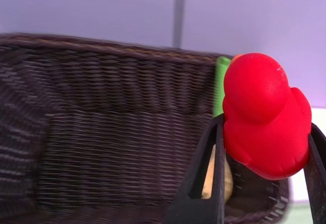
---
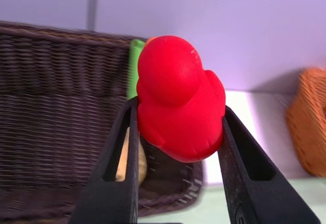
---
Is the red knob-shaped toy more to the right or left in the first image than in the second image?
right
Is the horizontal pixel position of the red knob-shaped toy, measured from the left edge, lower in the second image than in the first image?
yes
